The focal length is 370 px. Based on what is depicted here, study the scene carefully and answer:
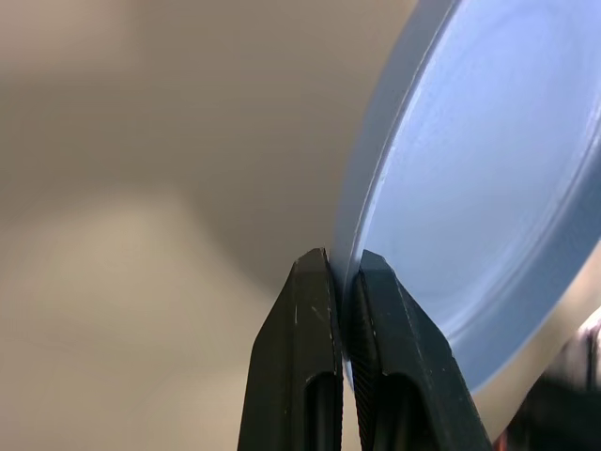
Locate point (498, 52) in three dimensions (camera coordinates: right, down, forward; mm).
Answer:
(57, -51, 105)

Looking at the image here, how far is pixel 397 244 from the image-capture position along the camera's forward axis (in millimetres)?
118

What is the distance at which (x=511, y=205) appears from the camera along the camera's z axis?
0.528ft

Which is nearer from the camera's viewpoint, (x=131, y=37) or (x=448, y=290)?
(x=131, y=37)

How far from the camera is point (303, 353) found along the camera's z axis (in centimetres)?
6.2

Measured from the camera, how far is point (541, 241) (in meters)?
0.190

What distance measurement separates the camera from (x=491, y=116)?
0.118 meters

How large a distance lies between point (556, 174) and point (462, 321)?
0.276 ft

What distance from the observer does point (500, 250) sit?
0.178 metres

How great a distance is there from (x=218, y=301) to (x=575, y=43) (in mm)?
154

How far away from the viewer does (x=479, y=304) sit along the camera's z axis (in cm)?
18.1

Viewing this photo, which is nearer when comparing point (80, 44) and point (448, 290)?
point (80, 44)

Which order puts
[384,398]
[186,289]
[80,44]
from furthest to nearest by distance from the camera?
1. [186,289]
2. [80,44]
3. [384,398]

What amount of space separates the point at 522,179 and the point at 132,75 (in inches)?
6.03

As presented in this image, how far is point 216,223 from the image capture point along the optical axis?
0.440ft

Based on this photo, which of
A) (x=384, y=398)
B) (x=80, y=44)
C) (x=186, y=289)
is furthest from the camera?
(x=186, y=289)

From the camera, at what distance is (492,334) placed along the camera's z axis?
18.2cm

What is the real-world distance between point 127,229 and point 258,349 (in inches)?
2.84

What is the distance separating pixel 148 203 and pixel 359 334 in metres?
0.082

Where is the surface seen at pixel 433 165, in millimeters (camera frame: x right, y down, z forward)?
(40, -19, 112)

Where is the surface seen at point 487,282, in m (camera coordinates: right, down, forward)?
(0.091, 0.026, 0.181)

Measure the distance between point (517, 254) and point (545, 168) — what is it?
45 mm

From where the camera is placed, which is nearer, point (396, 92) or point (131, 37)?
point (396, 92)
